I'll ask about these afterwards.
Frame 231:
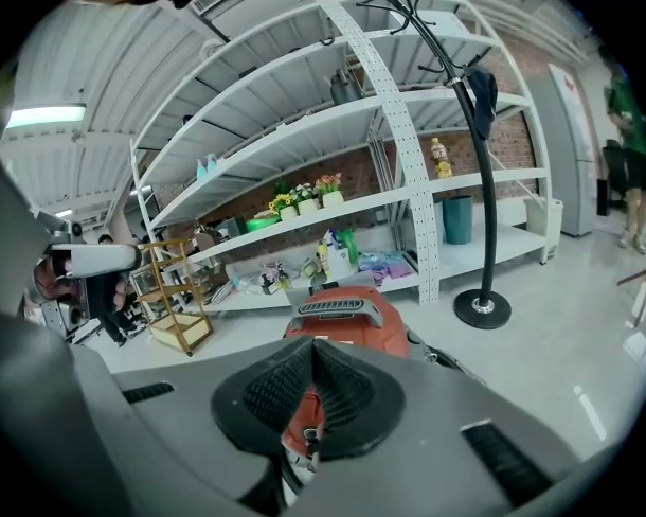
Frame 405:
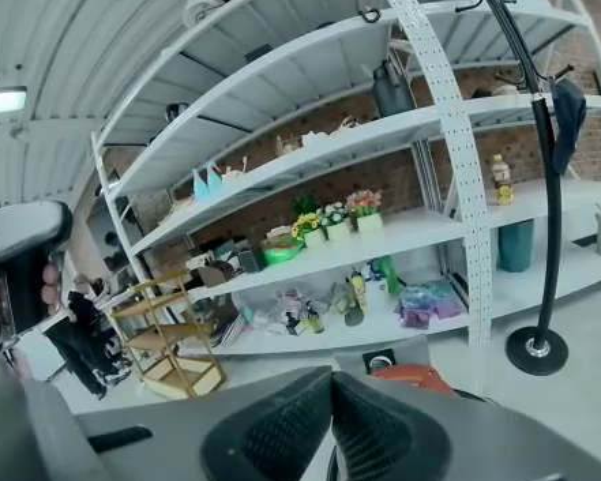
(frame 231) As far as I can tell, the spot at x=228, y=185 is 106.1 cm from the camera.
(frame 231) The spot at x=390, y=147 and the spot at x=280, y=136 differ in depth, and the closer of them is the spot at x=280, y=136.
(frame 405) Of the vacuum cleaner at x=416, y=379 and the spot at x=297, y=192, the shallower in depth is the vacuum cleaner at x=416, y=379.
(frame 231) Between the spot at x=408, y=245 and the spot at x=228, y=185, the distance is 151.4 cm.
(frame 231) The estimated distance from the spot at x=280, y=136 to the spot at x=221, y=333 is 136.4 cm.
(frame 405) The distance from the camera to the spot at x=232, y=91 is 85.8 cm.
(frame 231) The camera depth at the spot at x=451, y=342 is 52.4 cm.
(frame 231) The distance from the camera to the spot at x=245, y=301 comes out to 105.8 cm.
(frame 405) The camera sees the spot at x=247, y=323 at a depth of 146.7 cm.
